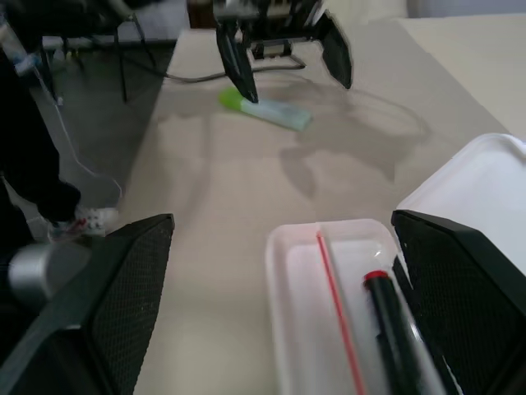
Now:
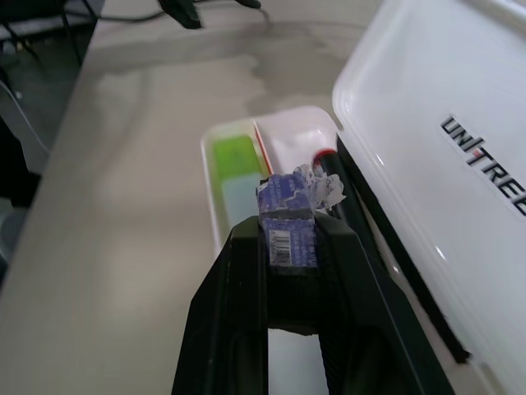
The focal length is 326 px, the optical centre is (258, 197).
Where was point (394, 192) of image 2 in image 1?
hidden
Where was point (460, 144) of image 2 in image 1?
out of view
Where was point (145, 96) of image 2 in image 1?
[209, 168]
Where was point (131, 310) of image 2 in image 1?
out of view
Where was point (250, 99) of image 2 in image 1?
[308, 190]
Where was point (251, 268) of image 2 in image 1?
on the gripper
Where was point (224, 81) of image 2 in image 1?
[285, 164]
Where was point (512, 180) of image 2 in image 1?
out of view
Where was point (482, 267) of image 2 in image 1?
out of view
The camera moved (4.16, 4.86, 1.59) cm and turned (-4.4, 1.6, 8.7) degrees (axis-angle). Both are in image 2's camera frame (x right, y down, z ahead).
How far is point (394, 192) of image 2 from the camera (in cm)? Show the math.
Same point in image 1: hidden, so can't triangulate
Depth ≈ 16.6 cm
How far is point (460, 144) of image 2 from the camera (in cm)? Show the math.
Same point in image 1: out of view, so can't triangulate
Depth ≈ 13.6 cm
